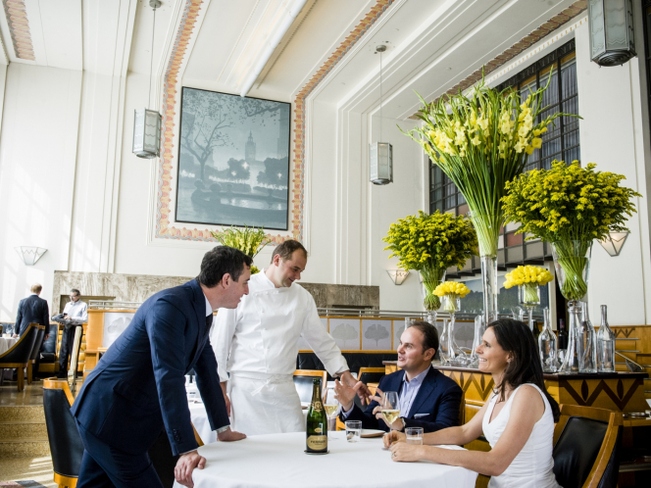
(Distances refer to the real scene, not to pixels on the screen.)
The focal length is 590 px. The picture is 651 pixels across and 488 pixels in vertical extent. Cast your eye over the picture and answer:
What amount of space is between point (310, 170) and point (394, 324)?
15.2ft

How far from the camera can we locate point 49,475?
4.59m

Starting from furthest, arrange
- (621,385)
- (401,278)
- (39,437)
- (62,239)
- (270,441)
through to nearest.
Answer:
1. (401,278)
2. (62,239)
3. (39,437)
4. (621,385)
5. (270,441)

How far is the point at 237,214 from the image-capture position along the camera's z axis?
1102cm

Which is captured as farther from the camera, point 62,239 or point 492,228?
point 62,239

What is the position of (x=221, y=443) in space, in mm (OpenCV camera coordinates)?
(-345, 659, 1936)

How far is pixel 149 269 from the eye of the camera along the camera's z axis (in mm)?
10333

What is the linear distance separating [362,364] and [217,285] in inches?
214

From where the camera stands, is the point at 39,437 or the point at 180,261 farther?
the point at 180,261

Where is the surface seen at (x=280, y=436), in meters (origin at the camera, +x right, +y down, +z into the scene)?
(-0.16, 0.68, 2.07)

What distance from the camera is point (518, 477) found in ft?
5.98

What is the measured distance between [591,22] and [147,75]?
28.9 feet

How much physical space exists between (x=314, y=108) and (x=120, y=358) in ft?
34.7

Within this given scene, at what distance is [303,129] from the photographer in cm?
1177

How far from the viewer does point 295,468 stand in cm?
157

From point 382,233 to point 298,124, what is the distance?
2.78 meters

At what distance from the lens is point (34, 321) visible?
27.4ft

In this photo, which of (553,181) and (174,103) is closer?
(553,181)

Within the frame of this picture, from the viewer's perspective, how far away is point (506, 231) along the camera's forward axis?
10299 mm

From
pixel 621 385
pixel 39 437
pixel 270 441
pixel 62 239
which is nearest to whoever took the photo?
pixel 270 441

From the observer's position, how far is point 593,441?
1858 millimetres

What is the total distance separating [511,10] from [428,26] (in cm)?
120

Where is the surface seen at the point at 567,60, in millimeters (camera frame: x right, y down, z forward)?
(3854, -2932, 9345)
